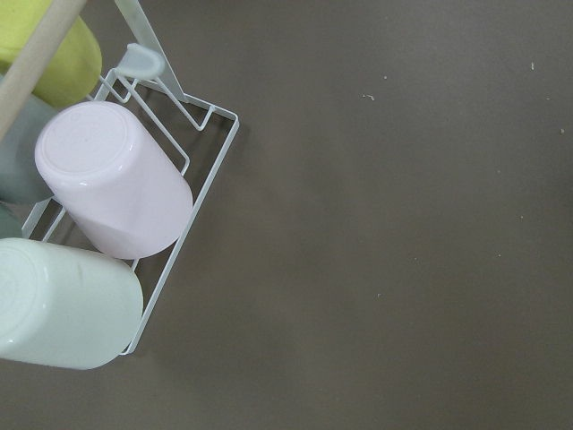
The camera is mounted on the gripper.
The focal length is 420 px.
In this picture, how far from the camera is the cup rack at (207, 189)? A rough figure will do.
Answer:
Roughly 0.38 meters
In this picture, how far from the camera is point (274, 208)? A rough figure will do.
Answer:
Roughly 0.38 meters
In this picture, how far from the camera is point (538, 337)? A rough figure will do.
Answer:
Roughly 0.35 meters
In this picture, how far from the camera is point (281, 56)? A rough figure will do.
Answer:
Roughly 0.41 meters
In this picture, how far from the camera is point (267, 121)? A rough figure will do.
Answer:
Roughly 0.40 meters
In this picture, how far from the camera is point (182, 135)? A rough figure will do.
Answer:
Roughly 0.39 meters
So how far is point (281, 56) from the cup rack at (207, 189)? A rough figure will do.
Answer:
Roughly 0.15 meters
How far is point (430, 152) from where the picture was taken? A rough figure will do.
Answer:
Roughly 0.39 meters
